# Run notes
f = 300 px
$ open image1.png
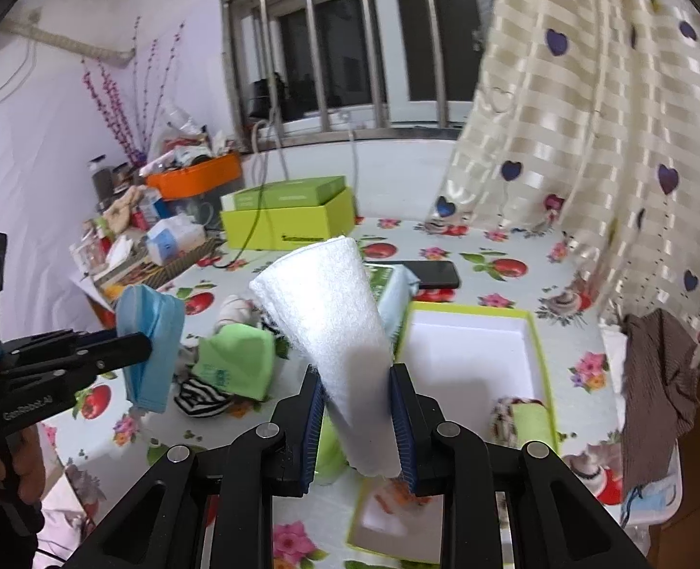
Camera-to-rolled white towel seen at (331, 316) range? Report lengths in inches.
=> 4.2
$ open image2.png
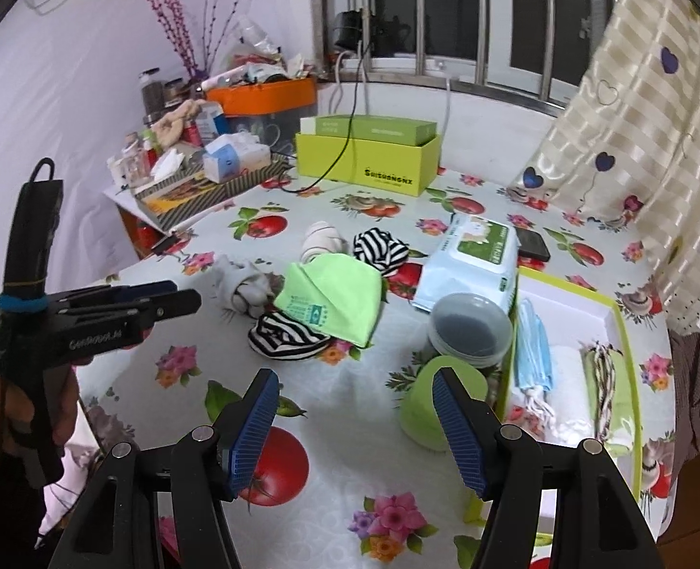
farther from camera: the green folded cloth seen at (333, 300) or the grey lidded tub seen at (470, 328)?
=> green folded cloth
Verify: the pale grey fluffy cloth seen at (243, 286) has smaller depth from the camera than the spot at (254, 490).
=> Nope
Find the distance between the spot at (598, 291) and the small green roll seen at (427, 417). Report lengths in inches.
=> 14.3
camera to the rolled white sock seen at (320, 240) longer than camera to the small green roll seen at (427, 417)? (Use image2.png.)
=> Yep
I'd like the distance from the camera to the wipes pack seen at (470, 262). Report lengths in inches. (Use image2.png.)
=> 10.7
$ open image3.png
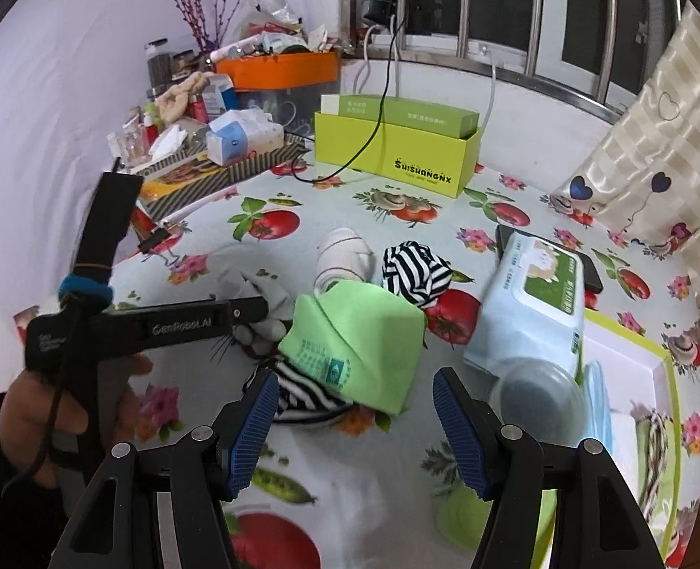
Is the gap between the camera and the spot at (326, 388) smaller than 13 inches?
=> Yep
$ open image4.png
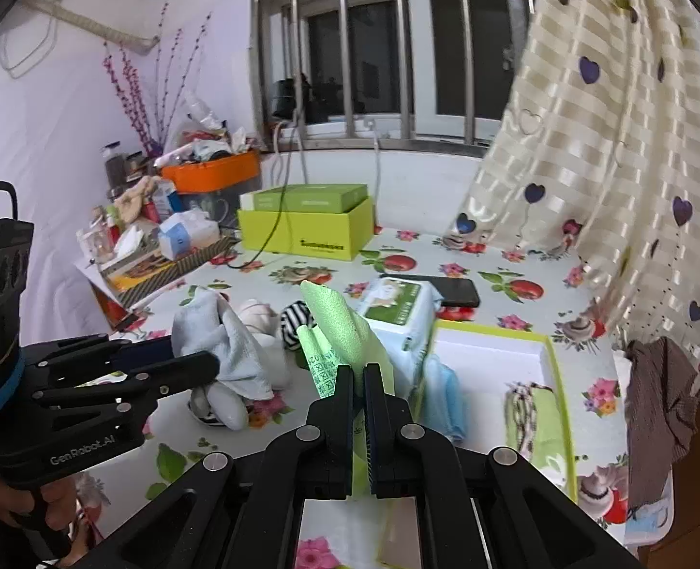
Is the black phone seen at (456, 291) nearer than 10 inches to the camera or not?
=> Nope
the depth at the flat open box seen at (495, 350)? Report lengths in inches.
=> 13.4
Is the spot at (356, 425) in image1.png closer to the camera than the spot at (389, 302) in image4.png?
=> Yep
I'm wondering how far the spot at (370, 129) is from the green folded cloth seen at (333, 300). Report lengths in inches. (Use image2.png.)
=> 14.1
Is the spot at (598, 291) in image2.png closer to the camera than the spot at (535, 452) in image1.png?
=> Nope
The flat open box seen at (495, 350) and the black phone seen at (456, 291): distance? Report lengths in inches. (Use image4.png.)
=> 5.3
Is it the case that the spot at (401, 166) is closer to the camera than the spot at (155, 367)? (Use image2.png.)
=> Nope
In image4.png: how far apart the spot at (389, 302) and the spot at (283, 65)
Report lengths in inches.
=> 31.6
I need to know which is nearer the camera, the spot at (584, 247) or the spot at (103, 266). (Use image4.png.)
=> spot at (584, 247)
